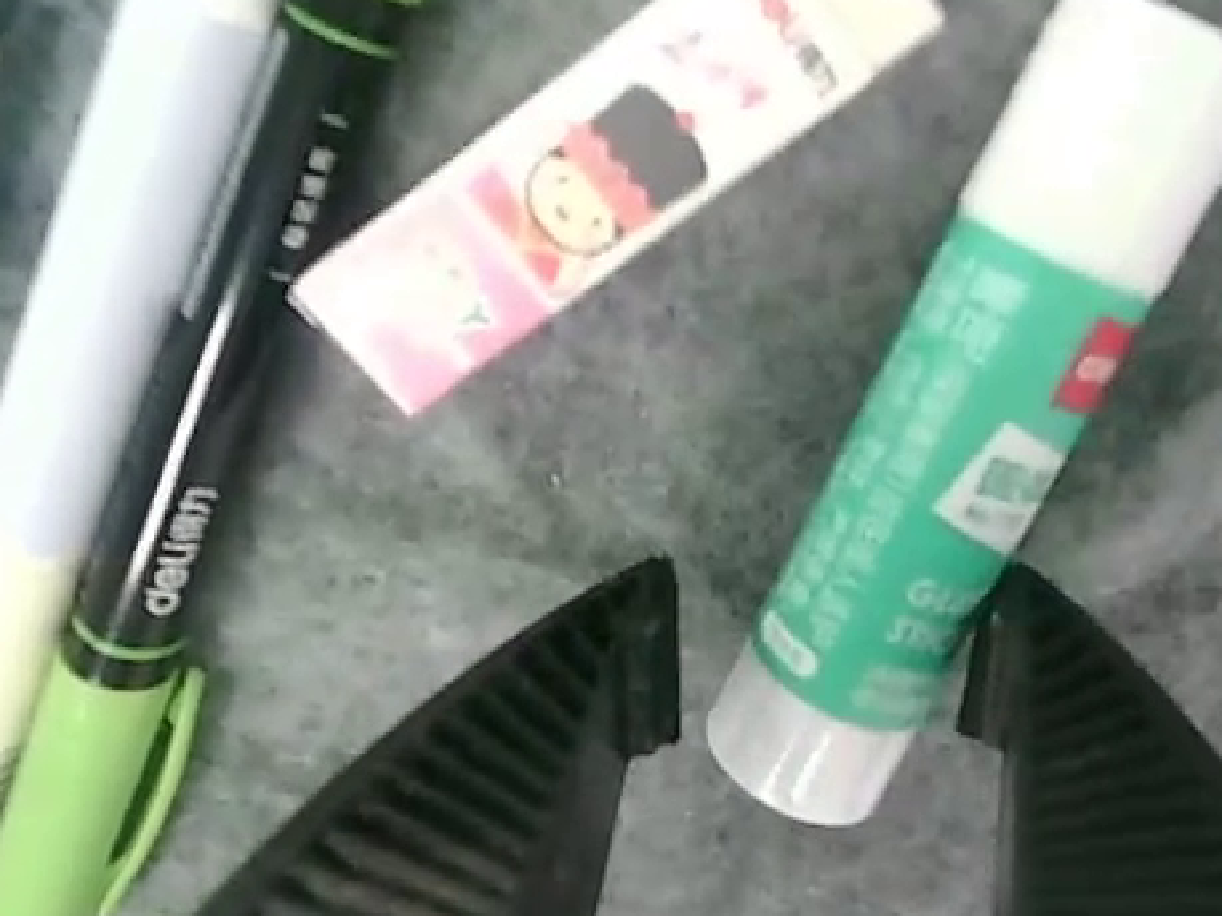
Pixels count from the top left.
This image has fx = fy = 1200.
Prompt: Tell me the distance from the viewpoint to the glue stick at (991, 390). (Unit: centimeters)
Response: Estimated at 10.5 centimeters.

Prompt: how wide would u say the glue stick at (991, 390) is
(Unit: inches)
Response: Maybe 0.7 inches.

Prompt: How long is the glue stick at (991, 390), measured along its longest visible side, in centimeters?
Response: Maybe 8.1 centimeters.

